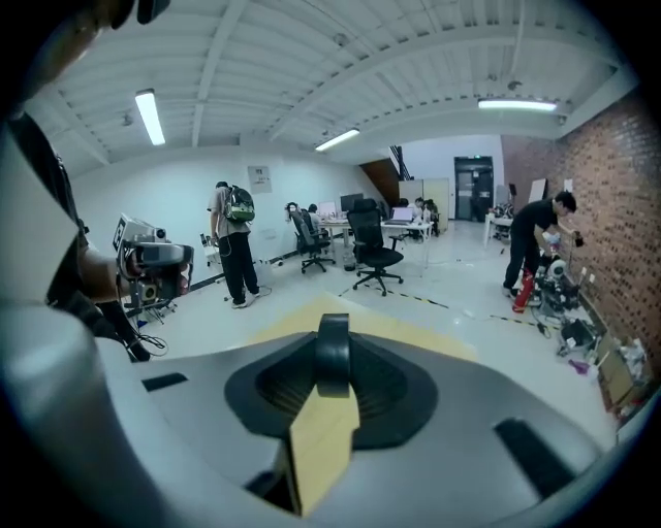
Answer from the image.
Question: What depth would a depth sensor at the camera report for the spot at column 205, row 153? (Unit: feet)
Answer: About 7.0 feet

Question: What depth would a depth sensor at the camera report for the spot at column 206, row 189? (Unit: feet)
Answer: About 7.6 feet

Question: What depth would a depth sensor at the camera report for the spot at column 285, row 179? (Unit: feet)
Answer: About 11.2 feet

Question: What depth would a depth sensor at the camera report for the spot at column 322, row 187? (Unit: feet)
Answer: About 14.0 feet

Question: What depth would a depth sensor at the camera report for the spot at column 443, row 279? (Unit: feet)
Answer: About 6.2 feet

